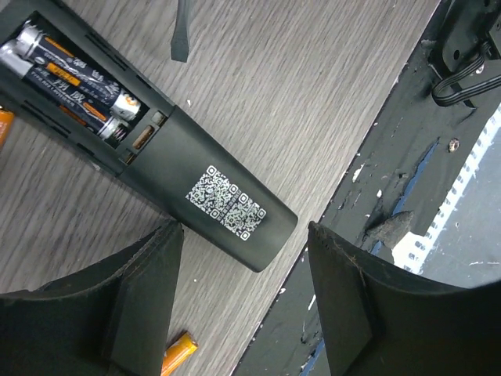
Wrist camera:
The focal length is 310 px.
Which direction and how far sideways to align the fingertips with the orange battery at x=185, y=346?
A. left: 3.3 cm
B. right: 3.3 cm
A
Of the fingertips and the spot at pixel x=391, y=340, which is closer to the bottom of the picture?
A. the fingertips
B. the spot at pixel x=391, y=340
B
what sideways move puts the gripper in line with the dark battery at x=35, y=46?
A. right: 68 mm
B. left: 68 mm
B
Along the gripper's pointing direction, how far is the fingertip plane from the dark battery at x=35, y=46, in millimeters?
20 mm
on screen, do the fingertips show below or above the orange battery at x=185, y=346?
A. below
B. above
B
